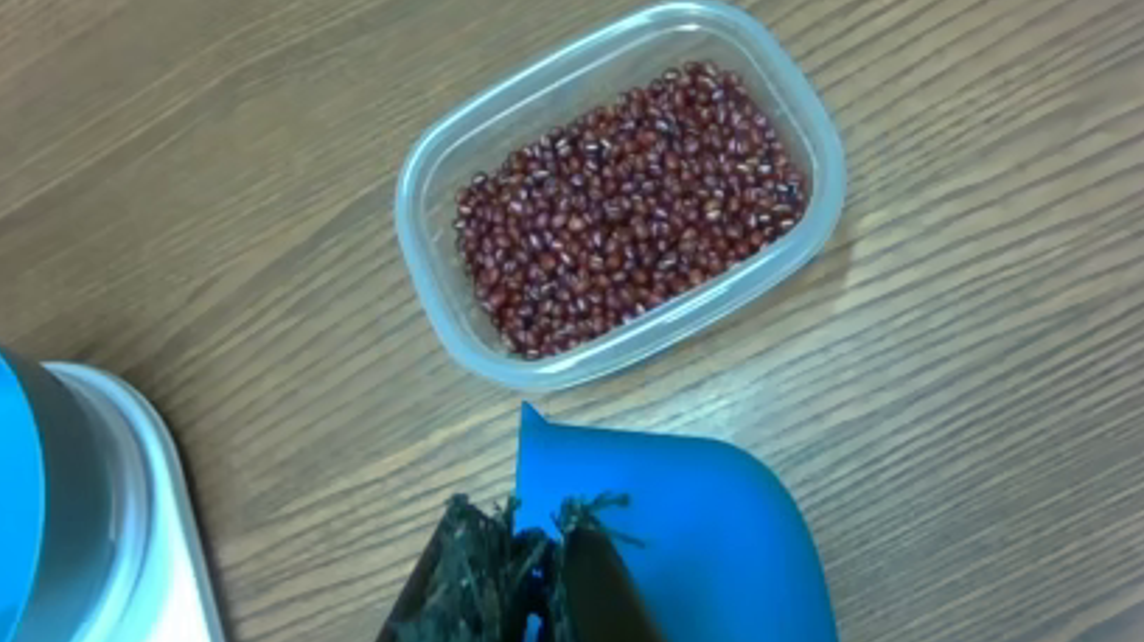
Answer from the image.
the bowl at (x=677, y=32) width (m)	0.162
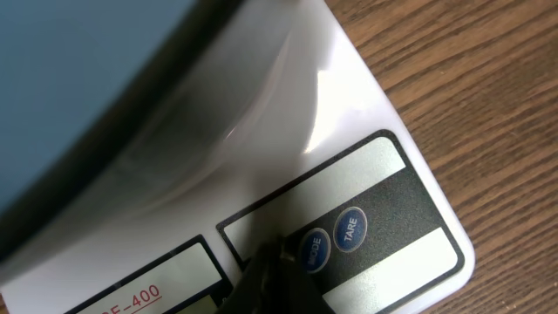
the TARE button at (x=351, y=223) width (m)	0.011
